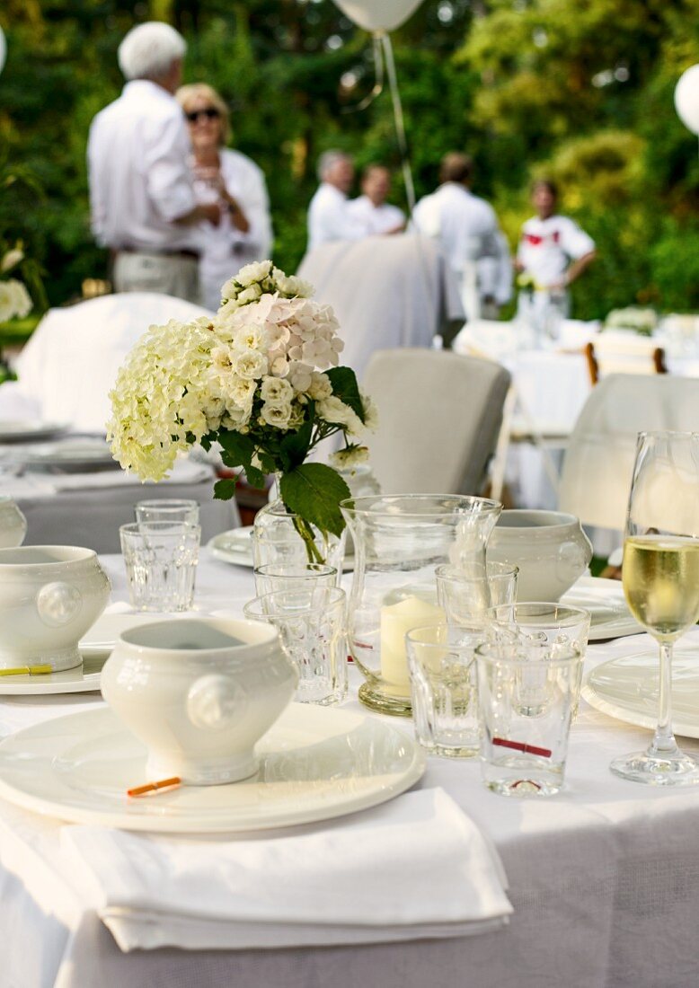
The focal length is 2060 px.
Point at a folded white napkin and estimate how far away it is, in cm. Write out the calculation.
Location: (298, 879)
Opposite edges: (81, 891), (500, 871)
Span in the image = √((500 − 81)² + (891 − 871)²) = 419 px
Actual span ≈ 24.9 cm
Distance from the camera = focal length × actual span ÷ span in the image = 2060 × 24.9 ÷ 419 = 122.4 cm
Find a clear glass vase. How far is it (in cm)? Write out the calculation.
Location: (405, 579)
Opposite edges: (362, 701), (437, 494)
Span in the image = √((437 − 362)² + (701 − 494)²) = 220 px
Actual span ≈ 16.5 cm
Distance from the camera = focal length × actual span ÷ span in the image = 2060 × 16.5 ÷ 220 = 154.5 cm
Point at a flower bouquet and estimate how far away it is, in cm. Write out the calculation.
Location: (247, 397)
Opposite edges: (131, 353), (366, 451)
Span in the image = √((366 − 131)² + (451 − 353)²) = 255 px
Actual span ≈ 20.6 cm
Distance from the camera = focal length × actual span ÷ span in the image = 2060 × 20.6 ÷ 255 = 166.4 cm
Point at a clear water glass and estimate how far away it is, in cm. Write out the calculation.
Location: (527, 714)
Opposite edges: (521, 798), (531, 641)
Span in the image = √((531 − 521)² + (798 − 641)²) = 157 px
Actual span ≈ 10.2 cm
Distance from the camera = focal length × actual span ÷ span in the image = 2060 × 10.2 ÷ 157 = 133.8 cm
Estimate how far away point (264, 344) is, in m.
1.650
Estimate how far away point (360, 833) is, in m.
1.253
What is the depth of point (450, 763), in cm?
138.8
